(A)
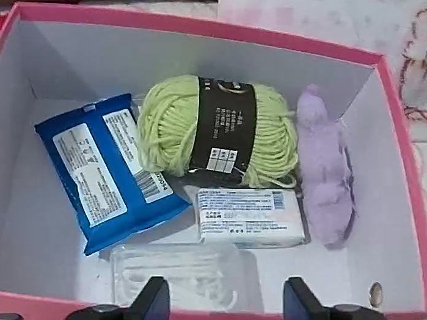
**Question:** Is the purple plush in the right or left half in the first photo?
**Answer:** right

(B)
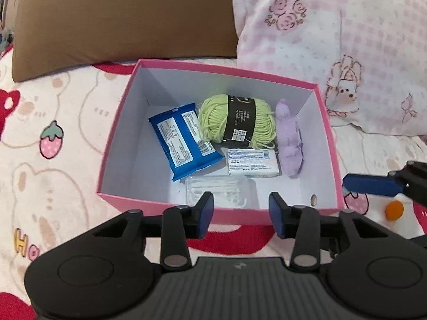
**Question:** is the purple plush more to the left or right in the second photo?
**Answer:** right

